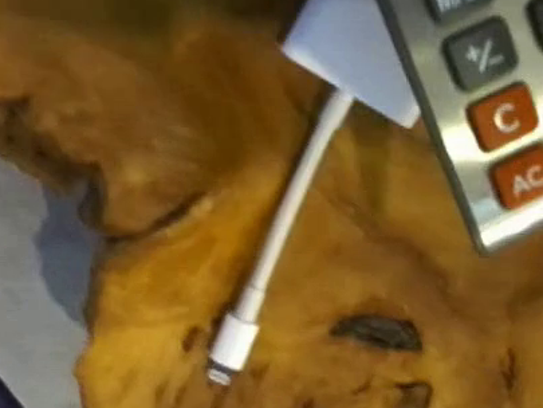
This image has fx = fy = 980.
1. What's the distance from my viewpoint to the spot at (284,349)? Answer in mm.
Approximately 287 mm.
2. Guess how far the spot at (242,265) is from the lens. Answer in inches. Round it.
Approximately 11 in.
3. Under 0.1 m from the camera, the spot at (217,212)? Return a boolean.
False
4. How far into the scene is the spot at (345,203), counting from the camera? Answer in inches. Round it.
Approximately 11 in.
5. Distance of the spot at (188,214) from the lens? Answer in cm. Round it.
Approximately 25 cm.
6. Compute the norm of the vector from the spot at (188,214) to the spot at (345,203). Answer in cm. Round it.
Approximately 5 cm.
